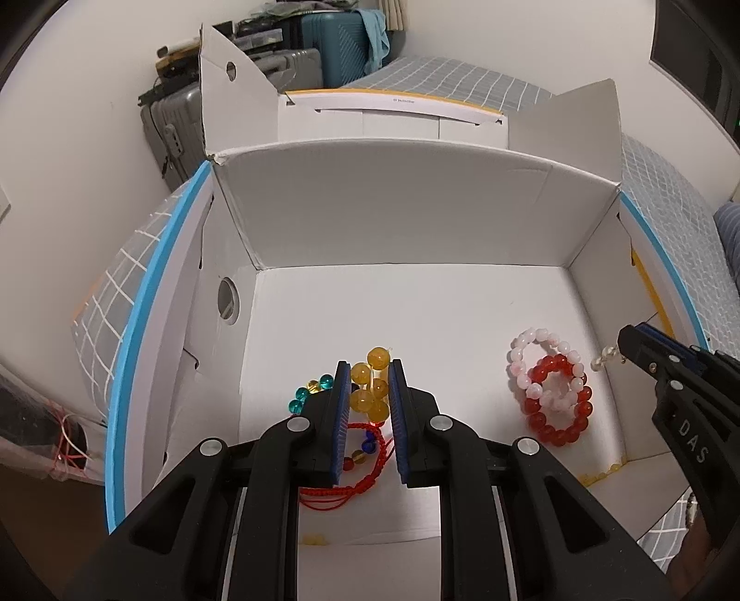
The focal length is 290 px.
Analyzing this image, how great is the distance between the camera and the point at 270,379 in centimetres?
19.2

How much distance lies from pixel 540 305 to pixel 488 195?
0.118m

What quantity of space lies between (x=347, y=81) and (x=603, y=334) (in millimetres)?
887

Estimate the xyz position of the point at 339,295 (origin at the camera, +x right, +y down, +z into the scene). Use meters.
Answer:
(-0.023, -0.007, 0.229)

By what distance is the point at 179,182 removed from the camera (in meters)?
0.519

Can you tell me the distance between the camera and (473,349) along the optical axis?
0.680 ft

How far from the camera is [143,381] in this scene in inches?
3.28

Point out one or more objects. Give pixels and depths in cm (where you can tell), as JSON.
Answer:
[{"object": "open white cardboard box", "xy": [393, 208], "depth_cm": 19.4}, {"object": "yellow bead bracelet", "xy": [373, 393]}, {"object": "red bead bracelet", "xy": [562, 412]}]

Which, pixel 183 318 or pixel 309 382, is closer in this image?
pixel 183 318

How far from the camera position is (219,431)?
14.5cm

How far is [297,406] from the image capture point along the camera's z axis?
0.176m

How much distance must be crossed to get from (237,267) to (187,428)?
12.5cm

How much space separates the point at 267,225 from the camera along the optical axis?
7.74 inches

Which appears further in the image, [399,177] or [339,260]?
[339,260]

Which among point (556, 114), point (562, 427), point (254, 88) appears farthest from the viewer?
point (556, 114)

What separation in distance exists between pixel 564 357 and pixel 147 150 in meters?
0.884

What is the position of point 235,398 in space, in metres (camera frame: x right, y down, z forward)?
(-0.092, 0.066, 0.175)

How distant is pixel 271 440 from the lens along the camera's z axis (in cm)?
6.6
